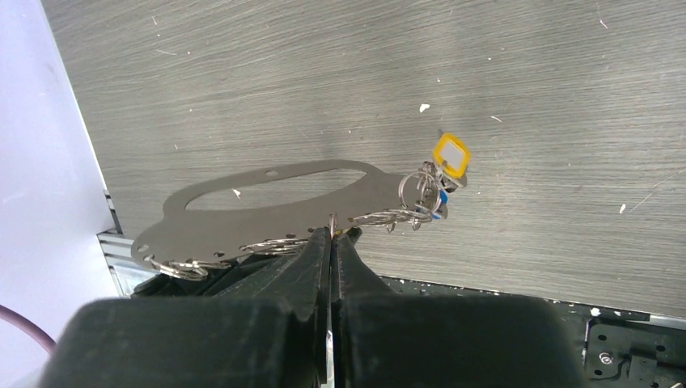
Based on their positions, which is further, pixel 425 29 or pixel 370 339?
pixel 425 29

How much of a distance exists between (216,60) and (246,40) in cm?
5.4

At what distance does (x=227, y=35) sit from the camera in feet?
1.329

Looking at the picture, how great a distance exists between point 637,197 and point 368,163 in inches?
9.17

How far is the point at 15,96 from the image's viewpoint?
22.94 inches

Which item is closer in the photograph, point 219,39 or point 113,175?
point 219,39

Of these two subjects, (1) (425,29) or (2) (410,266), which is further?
(2) (410,266)

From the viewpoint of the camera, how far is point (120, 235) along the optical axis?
67.6 centimetres

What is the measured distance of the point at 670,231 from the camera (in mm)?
275

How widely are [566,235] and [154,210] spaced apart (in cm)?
58.6

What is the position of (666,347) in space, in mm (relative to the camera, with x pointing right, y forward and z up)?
(279, 296, -127)

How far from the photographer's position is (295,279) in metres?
0.093

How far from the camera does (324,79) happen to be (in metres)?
0.368

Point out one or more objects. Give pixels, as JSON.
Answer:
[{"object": "yellow-headed key", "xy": [450, 155]}]

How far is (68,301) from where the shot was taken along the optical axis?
2.169 ft

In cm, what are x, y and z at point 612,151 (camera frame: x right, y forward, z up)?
(21.8, 27.5, 3.7)

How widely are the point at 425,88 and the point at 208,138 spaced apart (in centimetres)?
29.9

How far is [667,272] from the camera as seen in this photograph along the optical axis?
0.285 meters
